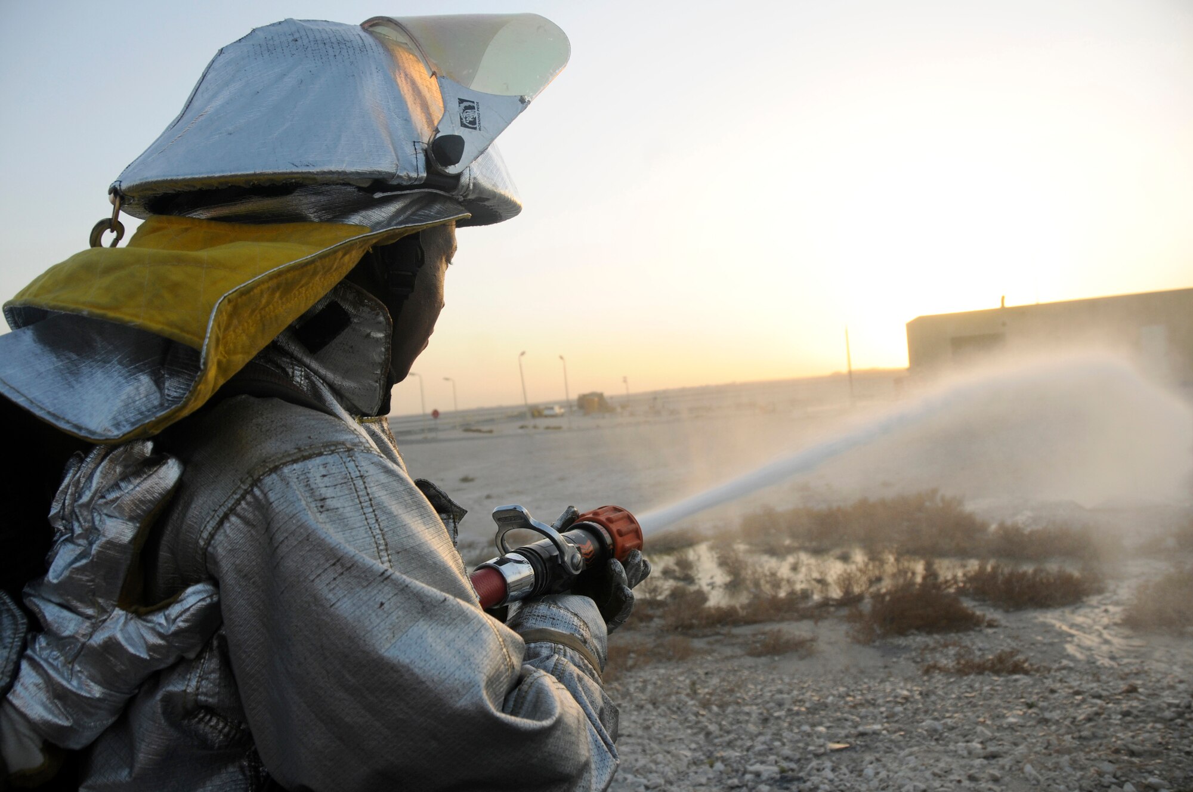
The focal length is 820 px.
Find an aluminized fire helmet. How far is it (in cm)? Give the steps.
Pixel: (348, 118)
Opposite edges: (112, 186), (563, 64)
Size in the image = √((563 − 112)² + (186 − 64)²) = 467 px
Actual size ≈ 38.0 cm
Depth = focal length × actual size / size in the image = 820 × 38.0 / 467 = 66.7 cm
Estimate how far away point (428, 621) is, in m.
0.543
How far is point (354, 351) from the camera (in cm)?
65.2
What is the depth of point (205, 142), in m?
0.624
